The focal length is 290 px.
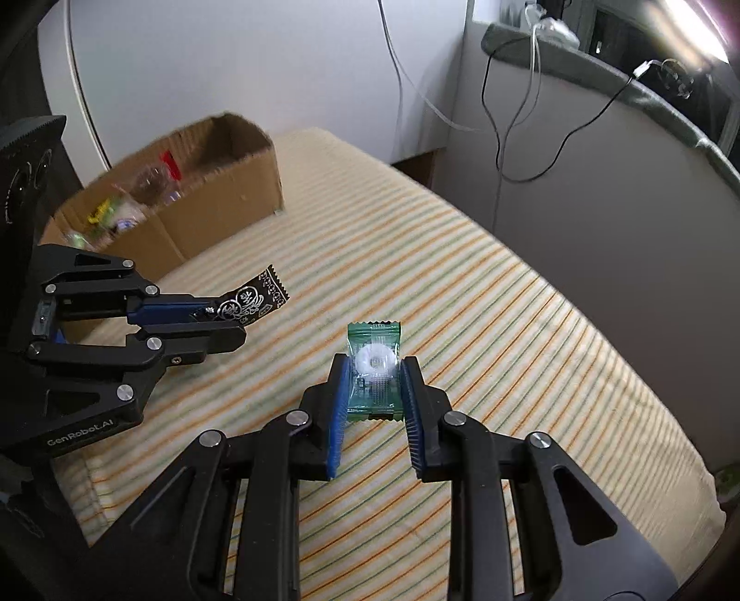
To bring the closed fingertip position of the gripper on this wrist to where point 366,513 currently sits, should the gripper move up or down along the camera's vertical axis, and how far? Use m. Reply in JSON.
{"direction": "down", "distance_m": 0.073}

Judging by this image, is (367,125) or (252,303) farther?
(367,125)

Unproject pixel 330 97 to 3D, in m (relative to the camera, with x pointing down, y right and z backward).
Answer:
(-0.289, -0.060, -0.349)

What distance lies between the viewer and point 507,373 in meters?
0.153

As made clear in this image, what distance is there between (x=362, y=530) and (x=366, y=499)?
1.8cm

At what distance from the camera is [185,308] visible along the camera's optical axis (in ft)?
0.389

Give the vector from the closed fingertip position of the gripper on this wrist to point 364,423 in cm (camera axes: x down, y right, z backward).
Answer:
(3.2, -0.5, -0.9)

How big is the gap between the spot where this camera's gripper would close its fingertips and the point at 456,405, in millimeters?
54

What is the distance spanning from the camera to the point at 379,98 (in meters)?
0.399

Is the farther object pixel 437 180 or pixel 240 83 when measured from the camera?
pixel 437 180

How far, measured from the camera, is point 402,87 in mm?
404

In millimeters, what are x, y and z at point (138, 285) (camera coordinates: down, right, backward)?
(-3, -119, -110)

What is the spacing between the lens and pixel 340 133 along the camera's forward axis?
41.2 cm

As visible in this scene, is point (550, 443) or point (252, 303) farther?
point (252, 303)

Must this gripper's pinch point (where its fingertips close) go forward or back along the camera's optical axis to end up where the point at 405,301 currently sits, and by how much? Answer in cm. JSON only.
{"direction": "forward", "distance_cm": 5.4}

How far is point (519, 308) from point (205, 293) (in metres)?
0.224

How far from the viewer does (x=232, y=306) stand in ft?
0.429

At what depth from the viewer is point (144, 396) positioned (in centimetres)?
7.6

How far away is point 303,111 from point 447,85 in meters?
0.317

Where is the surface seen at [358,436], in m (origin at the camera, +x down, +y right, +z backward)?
(0.075, -0.007, -0.134)

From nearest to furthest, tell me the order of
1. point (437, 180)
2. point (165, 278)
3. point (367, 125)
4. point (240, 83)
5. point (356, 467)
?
point (356, 467), point (165, 278), point (240, 83), point (367, 125), point (437, 180)

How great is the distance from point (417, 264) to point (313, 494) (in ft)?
0.528

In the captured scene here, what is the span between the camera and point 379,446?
13.1 cm

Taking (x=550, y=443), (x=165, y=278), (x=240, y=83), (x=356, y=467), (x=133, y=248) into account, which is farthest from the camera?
(x=240, y=83)

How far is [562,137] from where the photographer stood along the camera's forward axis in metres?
0.351

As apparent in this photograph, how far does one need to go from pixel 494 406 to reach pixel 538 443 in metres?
0.087

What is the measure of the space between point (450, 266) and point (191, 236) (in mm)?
197
